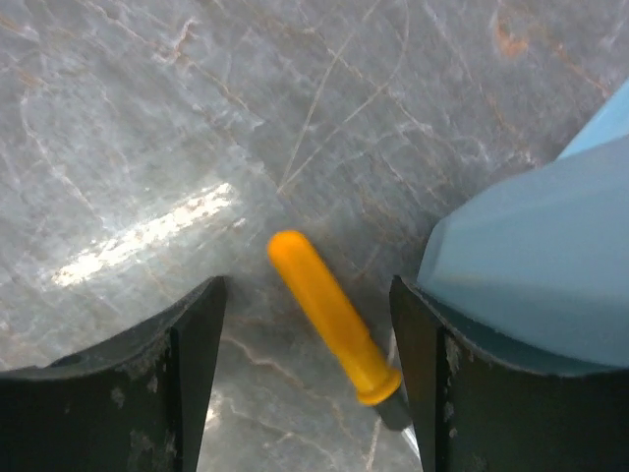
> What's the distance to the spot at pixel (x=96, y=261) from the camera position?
149 mm
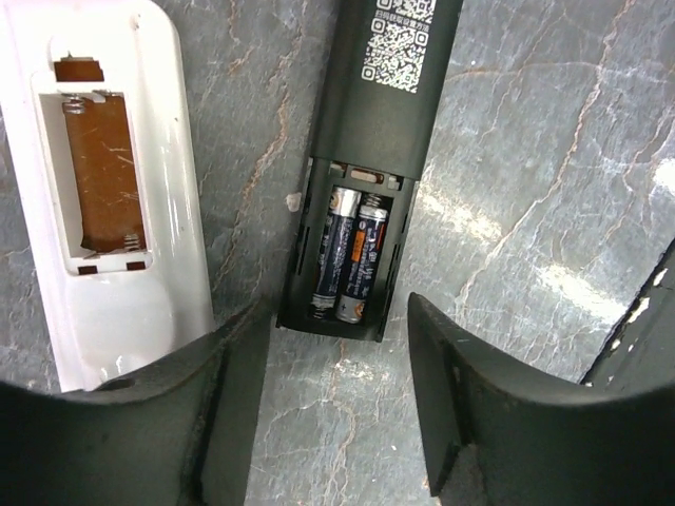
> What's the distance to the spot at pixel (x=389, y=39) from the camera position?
129 mm
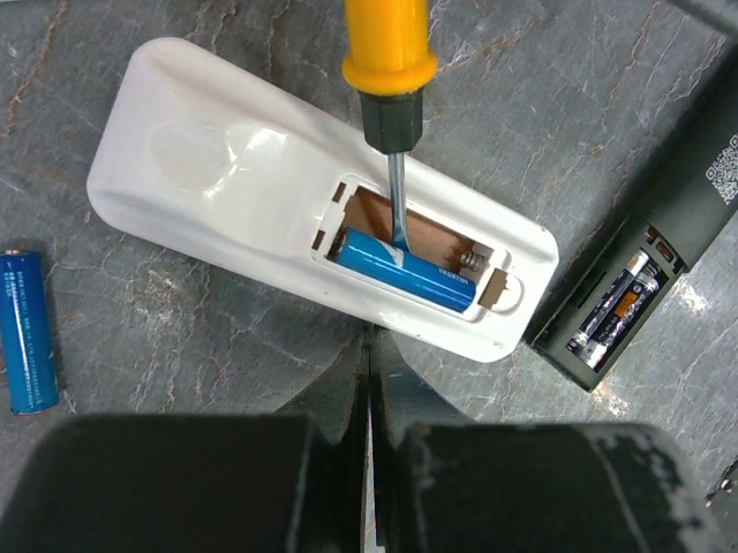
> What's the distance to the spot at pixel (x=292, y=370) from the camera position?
148 mm
